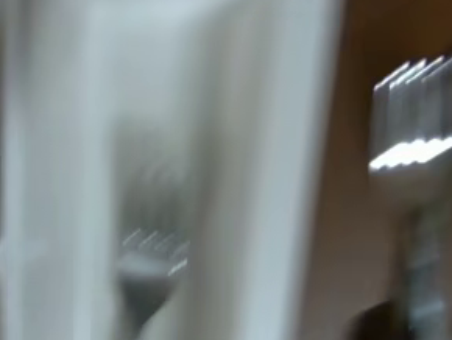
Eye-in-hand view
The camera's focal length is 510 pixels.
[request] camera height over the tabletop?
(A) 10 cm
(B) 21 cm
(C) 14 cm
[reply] B
